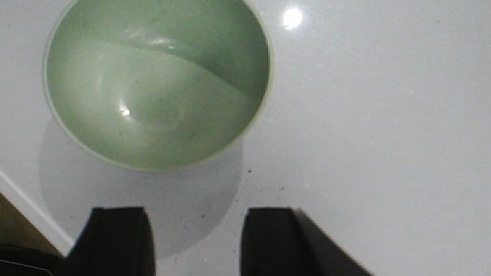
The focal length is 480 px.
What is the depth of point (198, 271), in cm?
29.8
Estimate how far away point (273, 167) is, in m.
0.318
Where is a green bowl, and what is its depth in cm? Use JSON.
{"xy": [156, 61], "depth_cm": 32.3}
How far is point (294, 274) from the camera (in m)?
0.089
